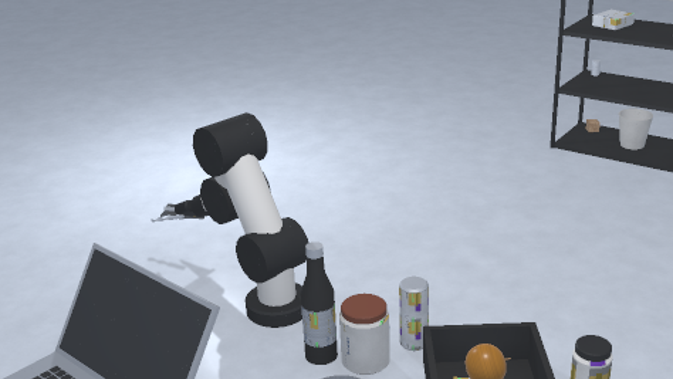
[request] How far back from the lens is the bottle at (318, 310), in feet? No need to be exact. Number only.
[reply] 5
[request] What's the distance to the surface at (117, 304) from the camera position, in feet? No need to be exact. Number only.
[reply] 5
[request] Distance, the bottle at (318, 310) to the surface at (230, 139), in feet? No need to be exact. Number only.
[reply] 1
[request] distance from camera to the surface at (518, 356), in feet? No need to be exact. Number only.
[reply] 5
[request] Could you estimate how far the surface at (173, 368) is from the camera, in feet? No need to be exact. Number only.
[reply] 5
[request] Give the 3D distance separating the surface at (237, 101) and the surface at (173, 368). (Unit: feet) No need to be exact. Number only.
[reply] 5
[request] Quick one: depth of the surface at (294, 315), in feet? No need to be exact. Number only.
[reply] 6
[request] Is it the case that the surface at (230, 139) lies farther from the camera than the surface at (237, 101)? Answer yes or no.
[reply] No
